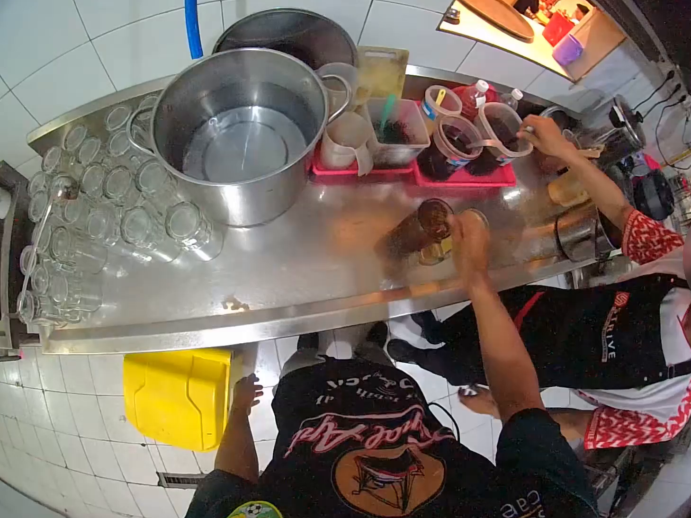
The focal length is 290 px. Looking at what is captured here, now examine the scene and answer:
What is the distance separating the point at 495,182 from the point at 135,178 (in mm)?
937

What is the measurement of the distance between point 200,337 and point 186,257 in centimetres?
18.1

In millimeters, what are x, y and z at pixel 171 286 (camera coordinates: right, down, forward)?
(-394, 61, 574)

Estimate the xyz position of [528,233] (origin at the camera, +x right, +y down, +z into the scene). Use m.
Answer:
(0.584, -0.083, 0.798)

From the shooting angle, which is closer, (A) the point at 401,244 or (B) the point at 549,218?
(A) the point at 401,244

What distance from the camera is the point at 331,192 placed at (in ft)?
2.71

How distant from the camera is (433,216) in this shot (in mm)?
548

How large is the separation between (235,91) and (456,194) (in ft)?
2.05

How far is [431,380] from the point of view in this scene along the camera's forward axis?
140.0 centimetres

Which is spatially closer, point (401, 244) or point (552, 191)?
point (401, 244)

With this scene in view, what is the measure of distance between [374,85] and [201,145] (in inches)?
17.37

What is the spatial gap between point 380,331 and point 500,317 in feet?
3.55

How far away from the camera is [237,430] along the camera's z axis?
0.54 m

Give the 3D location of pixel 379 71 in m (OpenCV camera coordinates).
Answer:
(0.083, -0.459, 0.604)

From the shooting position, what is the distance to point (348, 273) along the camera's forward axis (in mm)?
1045

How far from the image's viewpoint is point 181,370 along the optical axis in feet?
2.49

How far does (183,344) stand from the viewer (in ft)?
1.80

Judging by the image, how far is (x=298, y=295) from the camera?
2.025 ft

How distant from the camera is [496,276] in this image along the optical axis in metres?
0.77

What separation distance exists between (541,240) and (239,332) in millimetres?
926
